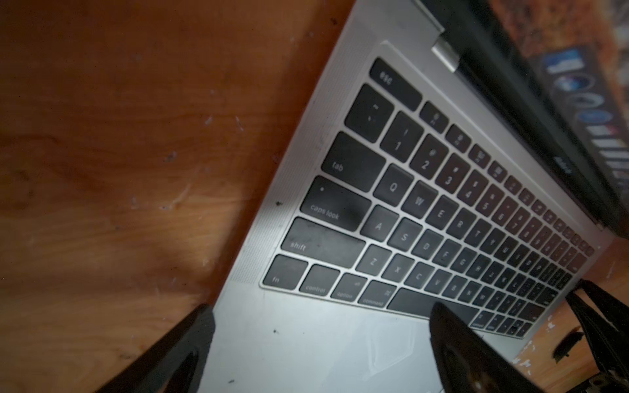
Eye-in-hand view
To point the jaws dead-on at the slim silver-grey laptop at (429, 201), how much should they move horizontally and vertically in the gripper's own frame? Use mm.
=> right 58 mm / up 31 mm
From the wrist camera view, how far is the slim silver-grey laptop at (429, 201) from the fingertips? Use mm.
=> 76 mm
